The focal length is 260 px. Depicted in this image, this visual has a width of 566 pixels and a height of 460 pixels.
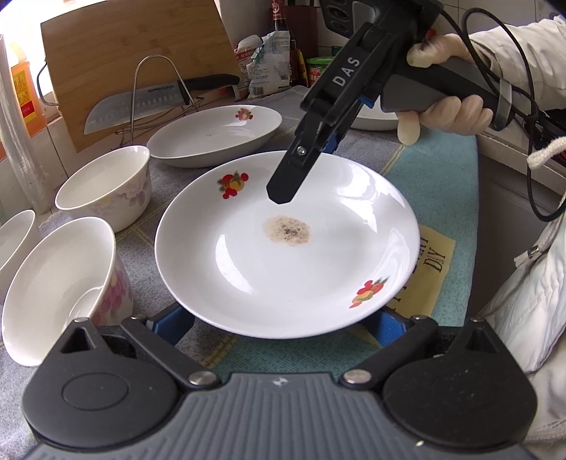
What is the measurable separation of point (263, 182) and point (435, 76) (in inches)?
6.76

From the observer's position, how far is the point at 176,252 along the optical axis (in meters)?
0.159

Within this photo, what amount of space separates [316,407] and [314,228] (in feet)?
0.505

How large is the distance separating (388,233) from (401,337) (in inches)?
3.96

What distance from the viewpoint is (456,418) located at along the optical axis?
3.7 centimetres

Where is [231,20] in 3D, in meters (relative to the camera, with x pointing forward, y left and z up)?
(0.469, 0.118, 0.521)

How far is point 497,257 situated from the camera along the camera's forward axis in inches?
20.17

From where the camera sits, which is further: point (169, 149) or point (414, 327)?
point (169, 149)

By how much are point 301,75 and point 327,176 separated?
477 millimetres

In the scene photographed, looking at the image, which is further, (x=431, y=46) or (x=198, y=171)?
(x=198, y=171)

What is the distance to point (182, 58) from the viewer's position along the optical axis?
36.7 cm

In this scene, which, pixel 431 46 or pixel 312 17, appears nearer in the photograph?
pixel 431 46

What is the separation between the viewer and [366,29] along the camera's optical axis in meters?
0.109

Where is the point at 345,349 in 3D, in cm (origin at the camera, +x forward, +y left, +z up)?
(13.7, -3.7, -6.3)

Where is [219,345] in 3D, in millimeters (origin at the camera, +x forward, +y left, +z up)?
(143, 36, -64)

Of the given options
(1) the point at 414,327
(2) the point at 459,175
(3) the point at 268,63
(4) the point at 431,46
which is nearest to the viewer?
(1) the point at 414,327

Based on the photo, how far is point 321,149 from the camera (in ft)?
0.464

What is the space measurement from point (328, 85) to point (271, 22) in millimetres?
591

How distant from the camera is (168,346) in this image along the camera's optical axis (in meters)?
0.073

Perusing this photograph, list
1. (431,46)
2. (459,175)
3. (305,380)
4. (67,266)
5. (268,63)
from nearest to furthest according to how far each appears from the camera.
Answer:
1. (305,380)
2. (431,46)
3. (67,266)
4. (459,175)
5. (268,63)

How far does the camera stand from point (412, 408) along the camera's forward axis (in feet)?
0.143

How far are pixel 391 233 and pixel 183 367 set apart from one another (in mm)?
148

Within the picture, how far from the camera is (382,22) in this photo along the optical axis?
0.113 m
